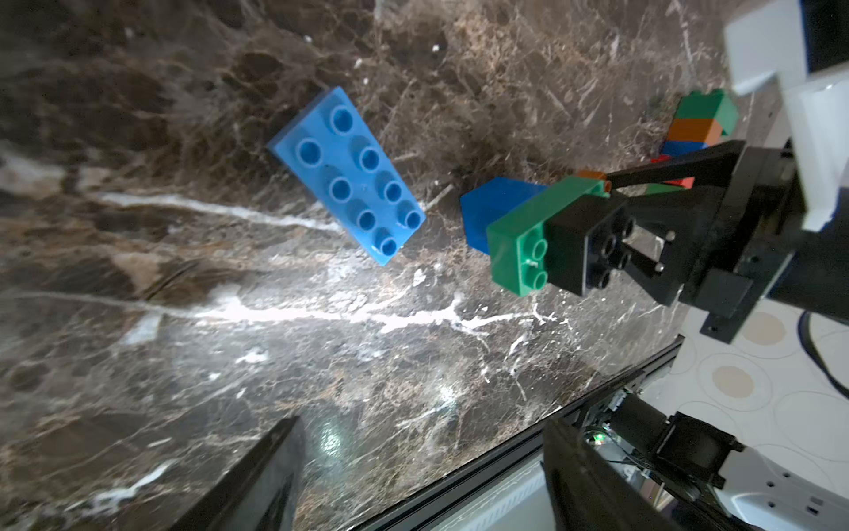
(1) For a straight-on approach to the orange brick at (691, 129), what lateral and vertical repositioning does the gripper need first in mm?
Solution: Jog 256 millimeters to the right and 69 millimeters up.
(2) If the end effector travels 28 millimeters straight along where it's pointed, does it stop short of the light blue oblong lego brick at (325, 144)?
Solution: Yes.
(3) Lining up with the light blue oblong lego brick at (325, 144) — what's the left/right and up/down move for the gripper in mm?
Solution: 35 millimeters to the left and 76 millimeters up in the tool frame.
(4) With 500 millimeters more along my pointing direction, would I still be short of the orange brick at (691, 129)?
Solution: No.
